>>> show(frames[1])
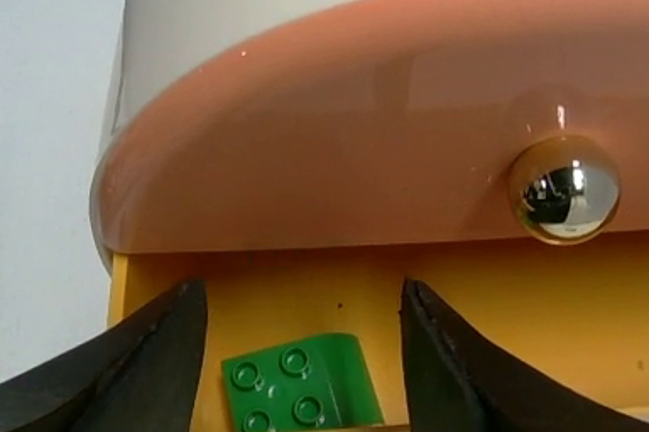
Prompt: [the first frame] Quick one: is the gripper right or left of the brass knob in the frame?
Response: left

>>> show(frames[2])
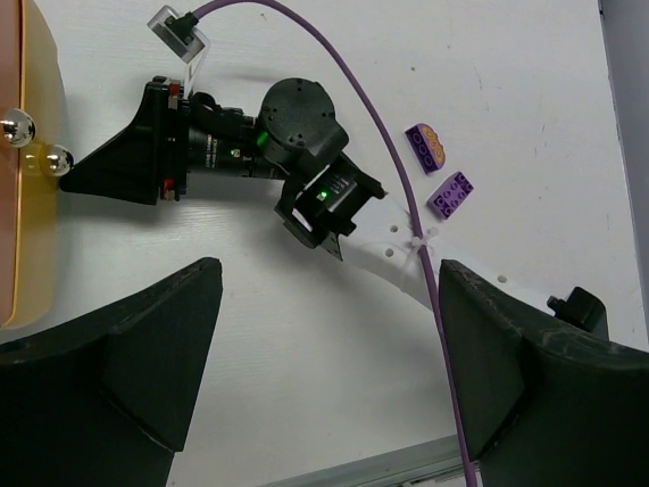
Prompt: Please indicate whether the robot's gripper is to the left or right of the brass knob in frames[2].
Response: right

